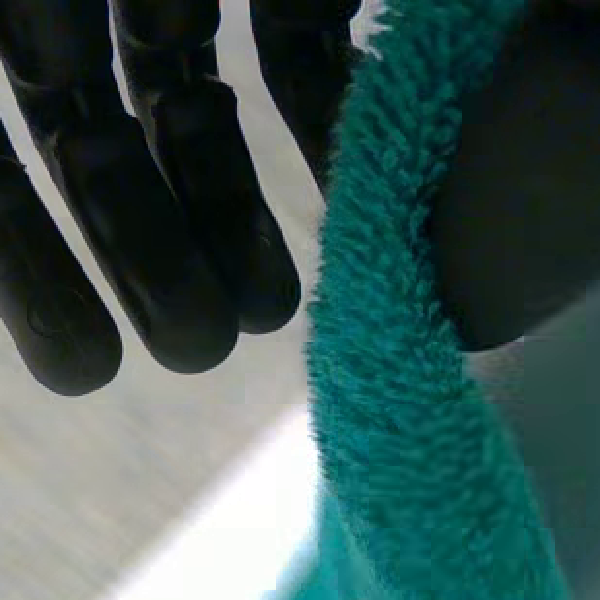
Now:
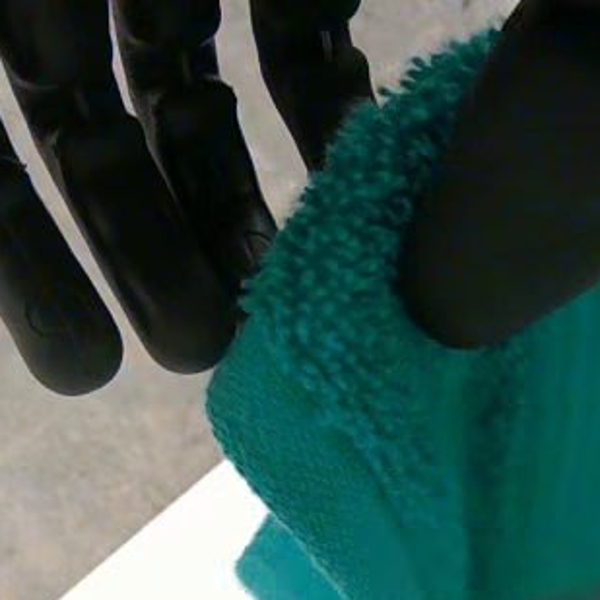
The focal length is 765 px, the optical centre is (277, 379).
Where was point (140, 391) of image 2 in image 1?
[73, 476]
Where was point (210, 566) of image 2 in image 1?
out of view
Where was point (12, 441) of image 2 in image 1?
out of view
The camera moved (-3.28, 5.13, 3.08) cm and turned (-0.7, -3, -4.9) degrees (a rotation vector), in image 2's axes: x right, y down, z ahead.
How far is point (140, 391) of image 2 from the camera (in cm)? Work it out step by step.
Match in image 1: (73, 476)
Lens distortion: small
Corrected for the turn = (73, 476) rotated by (0.7, 3, 4.9) degrees = (109, 450)
Shift in y = 450 - 391 = 59 px
Pixels from centre = 450 - 379 = 71 px
Depth = (focal length * move down - pixels from centre * move ahead) / shift = (765 * 5.13 - 71 * 3.08) / 59 = (3924.45 - 218.68) / 59 = 3705.77 / 59 = 62.8 cm
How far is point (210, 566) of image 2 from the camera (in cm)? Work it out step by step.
Match in image 1: out of view, so can't triangulate
Depth ~ 46.2 cm
